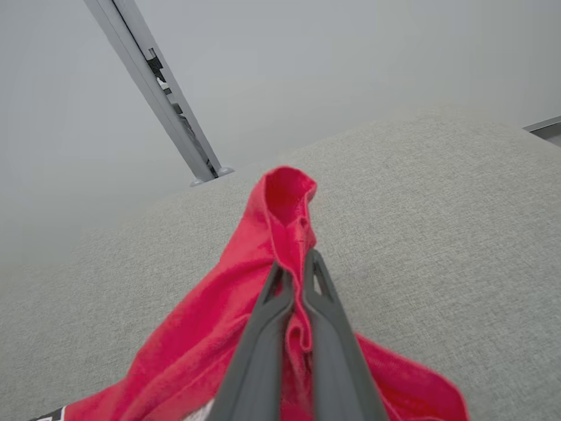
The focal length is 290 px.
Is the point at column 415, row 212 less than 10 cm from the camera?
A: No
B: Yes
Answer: A
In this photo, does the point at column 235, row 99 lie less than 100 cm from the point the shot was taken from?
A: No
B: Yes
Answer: B
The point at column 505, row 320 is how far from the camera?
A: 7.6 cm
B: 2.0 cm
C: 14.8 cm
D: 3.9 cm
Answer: C
